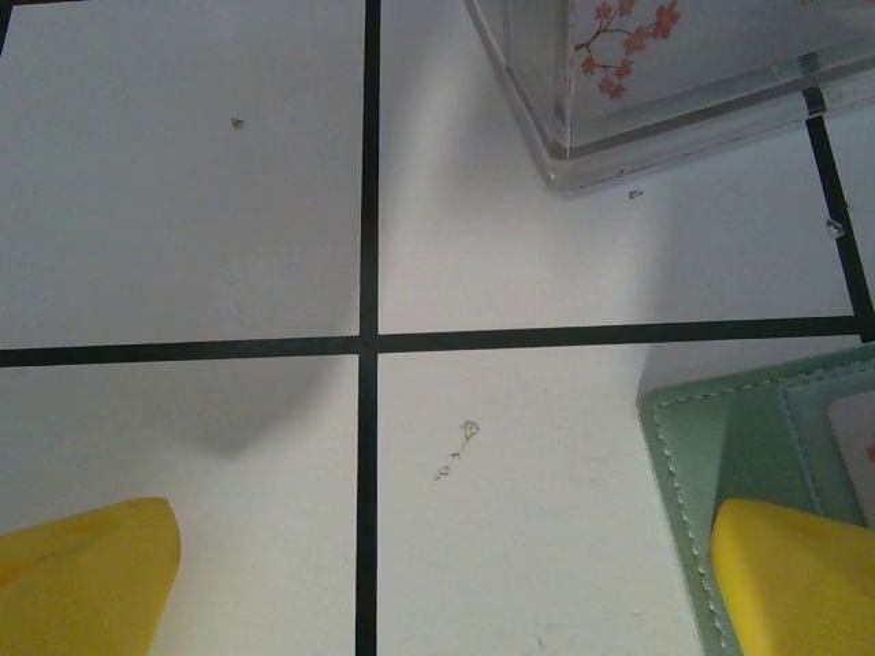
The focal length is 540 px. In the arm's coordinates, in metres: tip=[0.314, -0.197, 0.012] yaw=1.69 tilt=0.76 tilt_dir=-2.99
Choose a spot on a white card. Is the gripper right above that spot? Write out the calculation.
White card: at (852, 413)
Where the gripper would land: (443, 525)
Gap right in the image ≈ 0.077 m
Gap up in the image ≈ 0.021 m
Image right, in the arm's axes = (cos(yaw), sin(yaw)) = (cos(1.69), sin(1.69)) = (-0.119, 0.993)
Image up, in the arm's axes = (-sin(yaw), cos(yaw)) = (-0.993, -0.119)
Move = gap right * image right + gap up * image up = 0.077 * (-0.119, 0.993) + 0.021 * (-0.993, -0.119) = (-0.030, 0.074) m
Target = tip + move = (0.314, -0.197) + (-0.030, 0.074) = (0.284, -0.123) m
Length of the move = sqrt((-0.030)^2 + 0.074^2) = 0.080 m
Lined up (within 0.02 m)? 0.080 >= 0.02, so no
